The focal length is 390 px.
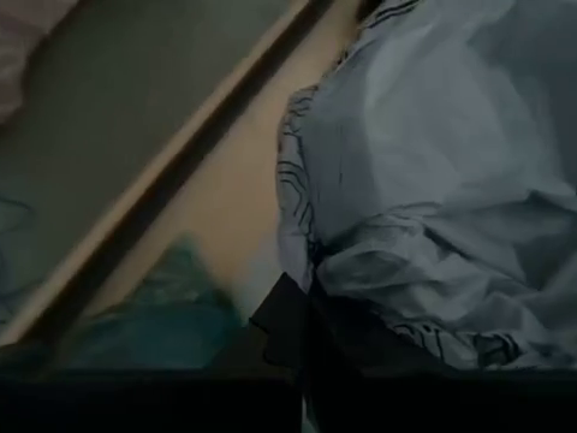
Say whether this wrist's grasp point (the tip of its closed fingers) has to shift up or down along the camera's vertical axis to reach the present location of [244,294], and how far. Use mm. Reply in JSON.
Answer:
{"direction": "down", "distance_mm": 48}

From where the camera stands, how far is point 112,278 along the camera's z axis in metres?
0.31

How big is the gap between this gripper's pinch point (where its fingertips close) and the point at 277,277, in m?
0.25

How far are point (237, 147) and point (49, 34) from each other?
973 millimetres

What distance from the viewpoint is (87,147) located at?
3.260 ft

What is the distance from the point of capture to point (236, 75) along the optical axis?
0.39 m

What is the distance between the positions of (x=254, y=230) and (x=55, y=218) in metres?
0.80

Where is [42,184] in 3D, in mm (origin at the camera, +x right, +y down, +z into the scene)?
(-622, -80, 948)

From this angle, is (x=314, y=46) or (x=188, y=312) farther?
(x=314, y=46)

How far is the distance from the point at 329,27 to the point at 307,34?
0.105 feet

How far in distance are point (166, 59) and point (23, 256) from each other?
0.66 m

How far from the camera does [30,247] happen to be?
0.91 m

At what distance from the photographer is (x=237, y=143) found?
1.237 ft

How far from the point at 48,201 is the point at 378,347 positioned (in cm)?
107.7

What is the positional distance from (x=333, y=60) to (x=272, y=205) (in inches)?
7.40

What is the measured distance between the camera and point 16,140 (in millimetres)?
947

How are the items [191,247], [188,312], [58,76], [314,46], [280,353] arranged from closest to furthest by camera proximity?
[280,353] → [188,312] → [191,247] → [314,46] → [58,76]

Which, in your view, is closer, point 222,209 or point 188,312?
point 188,312

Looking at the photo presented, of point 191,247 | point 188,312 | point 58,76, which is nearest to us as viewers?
point 188,312

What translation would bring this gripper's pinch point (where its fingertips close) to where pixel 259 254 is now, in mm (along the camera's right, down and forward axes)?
(-32, 14, 244)

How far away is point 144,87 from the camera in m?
1.08

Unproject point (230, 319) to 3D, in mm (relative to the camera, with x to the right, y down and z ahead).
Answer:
(-41, 72, 271)

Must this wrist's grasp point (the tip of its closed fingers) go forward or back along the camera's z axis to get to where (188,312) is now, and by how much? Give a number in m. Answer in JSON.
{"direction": "forward", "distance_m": 0.156}

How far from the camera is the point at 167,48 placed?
1126mm

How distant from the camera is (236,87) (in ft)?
1.25

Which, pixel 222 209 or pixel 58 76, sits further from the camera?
pixel 58 76

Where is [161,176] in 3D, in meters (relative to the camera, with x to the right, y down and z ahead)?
(-0.112, -0.035, 0.338)
